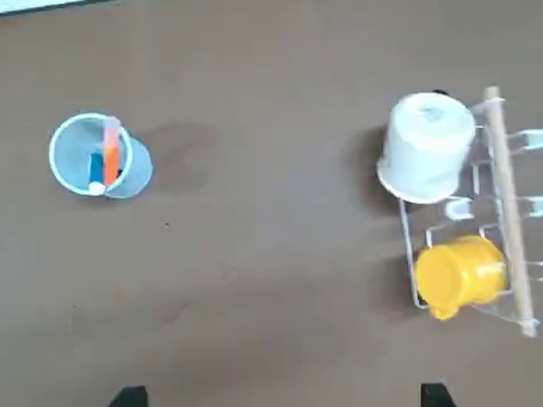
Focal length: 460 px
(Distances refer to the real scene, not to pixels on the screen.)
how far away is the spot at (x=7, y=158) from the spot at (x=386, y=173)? Around 19.2 inches, point to point.
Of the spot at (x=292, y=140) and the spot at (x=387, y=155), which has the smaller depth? The spot at (x=387, y=155) is closer.
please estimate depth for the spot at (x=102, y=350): Depth: 24.1 inches.
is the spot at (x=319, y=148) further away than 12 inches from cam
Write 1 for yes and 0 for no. 1
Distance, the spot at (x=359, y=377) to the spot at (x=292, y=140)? They're about 12.9 inches apart.
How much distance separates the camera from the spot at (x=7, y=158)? Depth: 25.0 inches.
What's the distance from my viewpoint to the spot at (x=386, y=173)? The depth is 20.1 inches.
